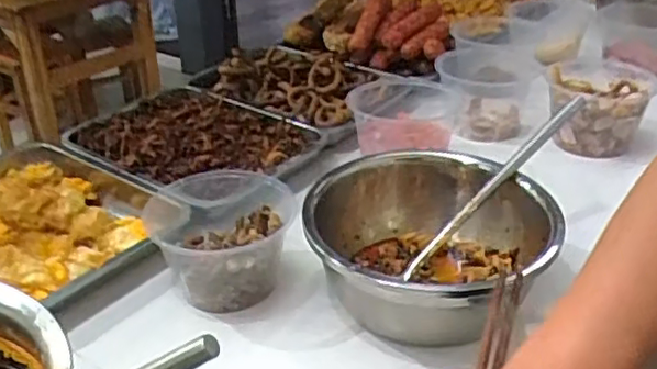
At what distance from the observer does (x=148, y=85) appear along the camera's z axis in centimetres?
276.7

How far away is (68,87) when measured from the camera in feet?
8.919

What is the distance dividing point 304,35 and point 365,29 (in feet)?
0.565

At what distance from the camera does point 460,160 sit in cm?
86.8

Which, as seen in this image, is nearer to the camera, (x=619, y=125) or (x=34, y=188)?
(x=34, y=188)

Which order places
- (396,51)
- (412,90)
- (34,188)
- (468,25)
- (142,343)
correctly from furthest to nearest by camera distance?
(468,25) > (396,51) > (412,90) > (34,188) > (142,343)

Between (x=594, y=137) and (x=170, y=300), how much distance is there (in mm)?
683

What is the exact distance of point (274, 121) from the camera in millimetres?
1121

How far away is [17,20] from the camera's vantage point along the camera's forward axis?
225.4 centimetres

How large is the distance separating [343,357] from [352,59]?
73.6 centimetres

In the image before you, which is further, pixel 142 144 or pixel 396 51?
pixel 396 51

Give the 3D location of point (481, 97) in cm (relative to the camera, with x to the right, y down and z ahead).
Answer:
(26.2, -14.9, 119.8)

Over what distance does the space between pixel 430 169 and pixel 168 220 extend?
332mm

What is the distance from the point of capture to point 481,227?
2.777 ft

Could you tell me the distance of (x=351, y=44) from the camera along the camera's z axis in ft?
4.381

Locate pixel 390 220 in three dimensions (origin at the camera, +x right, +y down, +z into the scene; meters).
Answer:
(0.078, 0.045, 0.884)

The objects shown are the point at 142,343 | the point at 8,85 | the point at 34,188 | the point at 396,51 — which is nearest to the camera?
the point at 142,343

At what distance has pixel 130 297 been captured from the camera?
2.629 feet

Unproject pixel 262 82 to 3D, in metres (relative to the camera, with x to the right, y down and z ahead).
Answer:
(-0.121, -0.185, 1.273)

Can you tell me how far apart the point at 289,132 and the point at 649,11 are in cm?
88.1

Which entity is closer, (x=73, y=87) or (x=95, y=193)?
(x=95, y=193)

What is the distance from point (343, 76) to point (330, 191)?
0.434 meters

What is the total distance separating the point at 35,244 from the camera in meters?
0.879
